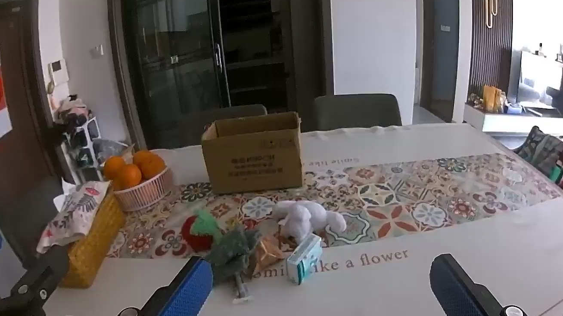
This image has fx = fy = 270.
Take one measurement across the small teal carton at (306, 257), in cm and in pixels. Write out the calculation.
Real span ≈ 8.2 cm
Endpoints: (289, 279), (321, 239)
Span in the image = sqrt((321 - 289)^2 + (279 - 239)^2) = 51 px
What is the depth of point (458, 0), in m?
2.27
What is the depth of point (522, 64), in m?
2.31
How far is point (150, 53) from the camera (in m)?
1.46
